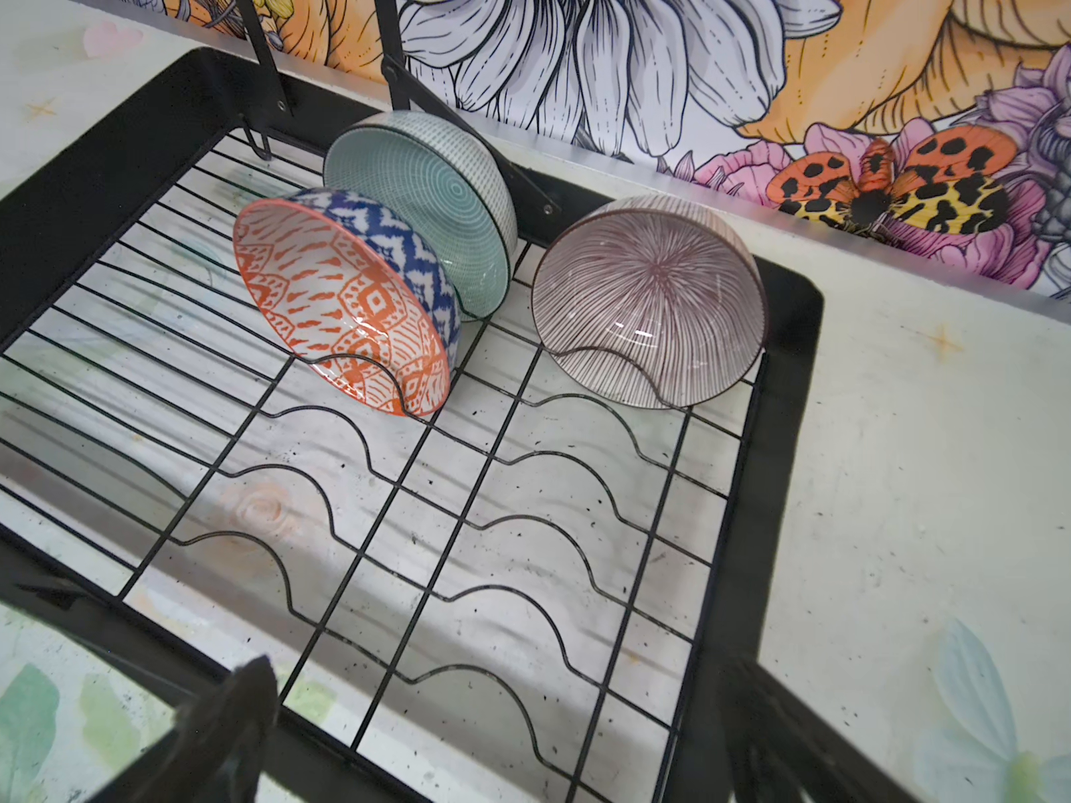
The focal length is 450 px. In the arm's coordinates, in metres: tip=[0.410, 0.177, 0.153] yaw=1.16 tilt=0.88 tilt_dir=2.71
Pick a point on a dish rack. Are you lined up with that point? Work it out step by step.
Dish rack: pixel (492, 575)
Spot straight below the gripper: (490, 657)
Offset right in the picture ~ 0.001 m
Offset up in the picture ~ 0.036 m
Picture right, in the arm's axes = (cos(yaw), sin(yaw)) = (cos(1.16), sin(1.16)) = (0.399, 0.917)
Picture up, in the arm's axes = (-sin(yaw), cos(yaw)) = (-0.917, 0.399)
Move = offset right * picture right + offset up * picture up = 0.001 * (0.399, 0.917) + 0.036 * (-0.917, 0.399) = (-0.033, 0.015) m
Target = tip + move = (0.410, 0.177) + (-0.033, 0.015) = (0.377, 0.192) m
Distance to move = sqrt((-0.033)**2 + 0.015**2) = 0.036 m
Lined up (within 0.02 m)? 0.036 >= 0.02, so no
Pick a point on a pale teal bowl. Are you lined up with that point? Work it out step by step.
Pale teal bowl: pixel (402, 157)
Spot straight below the gripper: (490, 657)
Offset right in the picture ~ -0.042 m
Offset up in the picture ~ 0.205 m
Picture right, in the arm's axes = (cos(yaw), sin(yaw)) = (cos(1.16), sin(1.16)) = (0.399, 0.917)
Picture up, in the arm's axes = (-sin(yaw), cos(yaw)) = (-0.917, 0.399)
Move = offset right * picture right + offset up * picture up = -0.042 * (0.399, 0.917) + 0.205 * (-0.917, 0.399) = (-0.205, 0.043) m
Target = tip + move = (0.410, 0.177) + (-0.205, 0.043) = (0.205, 0.220) m
Distance to move = sqrt((-0.205)**2 + 0.043**2) = 0.209 m
Lined up (within 0.02 m)? 0.209 >= 0.02, so no
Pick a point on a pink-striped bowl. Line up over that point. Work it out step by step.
Pink-striped bowl: pixel (648, 299)
Spot straight below the gripper: (490, 657)
Offset right in the picture ~ 0.093 m
Offset up in the picture ~ 0.177 m
Picture right, in the arm's axes = (cos(yaw), sin(yaw)) = (cos(1.16), sin(1.16)) = (0.399, 0.917)
Picture up, in the arm's axes = (-sin(yaw), cos(yaw)) = (-0.917, 0.399)
Move = offset right * picture right + offset up * picture up = 0.093 * (0.399, 0.917) + 0.177 * (-0.917, 0.399) = (-0.125, 0.156) m
Target = tip + move = (0.410, 0.177) + (-0.125, 0.156) = (0.285, 0.333) m
Distance to move = sqrt((-0.125)**2 + 0.156**2) = 0.200 m
Lined up before the move (within 0.02 m)? 0.200 >= 0.02, so no
